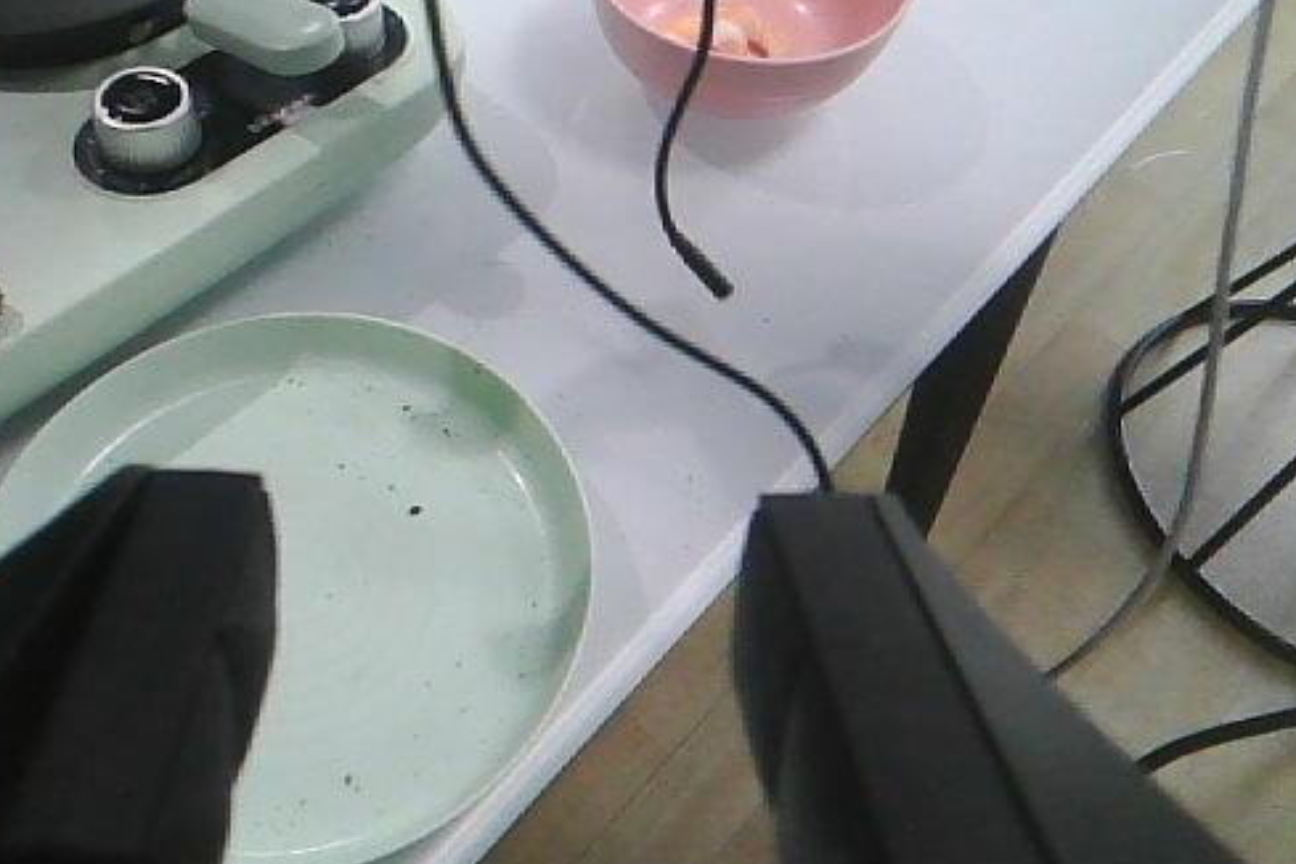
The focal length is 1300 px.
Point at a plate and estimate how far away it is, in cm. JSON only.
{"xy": [428, 502], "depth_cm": 42.4}
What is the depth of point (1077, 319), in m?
1.60
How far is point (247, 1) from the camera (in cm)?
44.2
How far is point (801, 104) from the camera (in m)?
0.53
